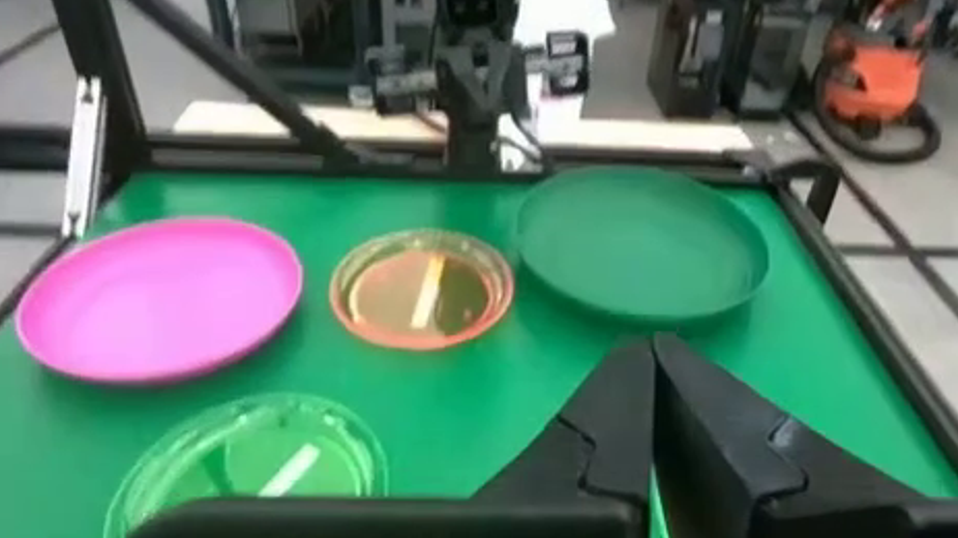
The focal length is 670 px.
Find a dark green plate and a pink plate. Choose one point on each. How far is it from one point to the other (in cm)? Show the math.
Dark green plate: pixel (640, 243), depth ≈ 68.3 cm
Pink plate: pixel (160, 303), depth ≈ 53.1 cm
Gap in the image plane ≈ 39.8 cm
Depth gap = 68.3 − 53.1 = 15.2 cm
Straight-line distance = √(gap in the image plane² + depth gap²) = √(39.8² + 15.2²) = 42.6 cm
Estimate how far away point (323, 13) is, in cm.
254.3
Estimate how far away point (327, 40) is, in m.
2.60
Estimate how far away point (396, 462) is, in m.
0.45
